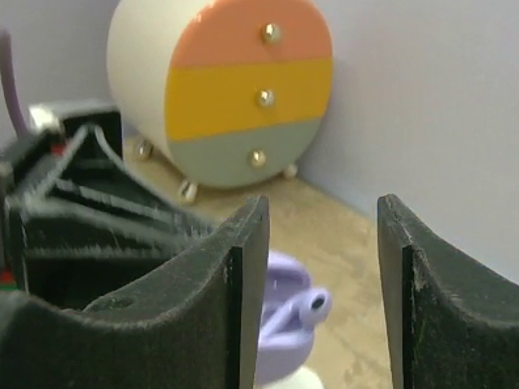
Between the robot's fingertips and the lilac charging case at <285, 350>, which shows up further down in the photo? the lilac charging case at <285, 350>
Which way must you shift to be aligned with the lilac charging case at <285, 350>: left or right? left
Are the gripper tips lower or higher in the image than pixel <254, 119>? lower
